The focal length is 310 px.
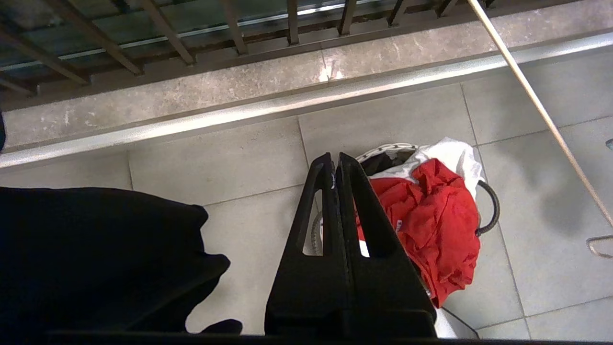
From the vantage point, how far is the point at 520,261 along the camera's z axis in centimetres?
108.3

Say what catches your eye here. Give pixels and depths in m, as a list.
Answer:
- white shirt (455,151): 0.737 m
- floor tiles (230,158): 1.082 m
- basket (382,149): 0.786 m
- garment (431,225): 0.668 m

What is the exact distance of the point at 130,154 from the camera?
107.0cm

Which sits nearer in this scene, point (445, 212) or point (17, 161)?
point (445, 212)

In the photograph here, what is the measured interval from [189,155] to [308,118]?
1.416ft

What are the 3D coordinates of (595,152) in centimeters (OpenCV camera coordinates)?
(105.3, -8.5, 112.6)

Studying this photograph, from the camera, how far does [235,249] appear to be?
3.483 ft

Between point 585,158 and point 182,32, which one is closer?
point 182,32

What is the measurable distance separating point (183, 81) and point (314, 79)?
1.134 feet

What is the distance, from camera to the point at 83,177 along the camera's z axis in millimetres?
1060

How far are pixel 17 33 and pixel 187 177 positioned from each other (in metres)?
0.578

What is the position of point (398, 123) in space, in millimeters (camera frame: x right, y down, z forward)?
(327, -188, 1111)

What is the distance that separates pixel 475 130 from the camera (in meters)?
1.119

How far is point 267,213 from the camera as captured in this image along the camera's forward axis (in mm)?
1073

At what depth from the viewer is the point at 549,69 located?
3.758 feet

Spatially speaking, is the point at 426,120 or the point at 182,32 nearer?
the point at 182,32

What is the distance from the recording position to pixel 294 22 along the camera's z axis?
2.292ft

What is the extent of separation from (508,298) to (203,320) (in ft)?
3.453
